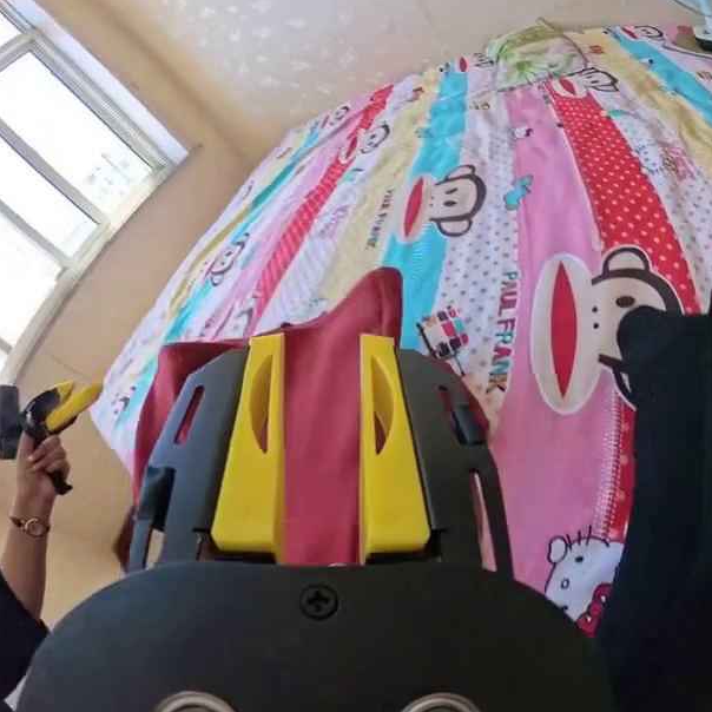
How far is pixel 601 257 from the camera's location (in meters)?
0.302

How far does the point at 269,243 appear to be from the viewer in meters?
0.752

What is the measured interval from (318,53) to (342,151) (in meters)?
0.669

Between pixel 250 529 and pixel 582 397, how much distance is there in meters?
0.289

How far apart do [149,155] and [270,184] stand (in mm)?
1008

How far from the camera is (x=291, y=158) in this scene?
3.661 ft

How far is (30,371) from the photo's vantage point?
3.061ft

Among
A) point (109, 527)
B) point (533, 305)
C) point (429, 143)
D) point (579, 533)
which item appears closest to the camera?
point (579, 533)

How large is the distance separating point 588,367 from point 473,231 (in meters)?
0.262

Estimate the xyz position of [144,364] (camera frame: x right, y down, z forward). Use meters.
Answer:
(-0.560, 0.026, 0.764)

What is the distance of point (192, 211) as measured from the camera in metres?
1.444

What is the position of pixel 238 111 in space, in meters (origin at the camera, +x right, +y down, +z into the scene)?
(-0.583, -1.283, 1.374)

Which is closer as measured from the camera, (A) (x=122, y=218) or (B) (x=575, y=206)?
(B) (x=575, y=206)

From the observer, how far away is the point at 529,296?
0.337 metres

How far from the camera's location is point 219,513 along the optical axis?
6.1 centimetres

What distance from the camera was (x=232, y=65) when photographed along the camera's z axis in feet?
3.703

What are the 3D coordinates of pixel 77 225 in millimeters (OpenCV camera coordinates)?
(-1345, -638, 1167)

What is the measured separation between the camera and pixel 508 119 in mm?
555

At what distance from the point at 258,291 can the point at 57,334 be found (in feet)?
3.653

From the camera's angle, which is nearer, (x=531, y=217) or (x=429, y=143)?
(x=531, y=217)

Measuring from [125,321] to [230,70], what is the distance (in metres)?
1.312

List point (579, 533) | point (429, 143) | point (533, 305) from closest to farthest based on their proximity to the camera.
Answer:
point (579, 533) < point (533, 305) < point (429, 143)
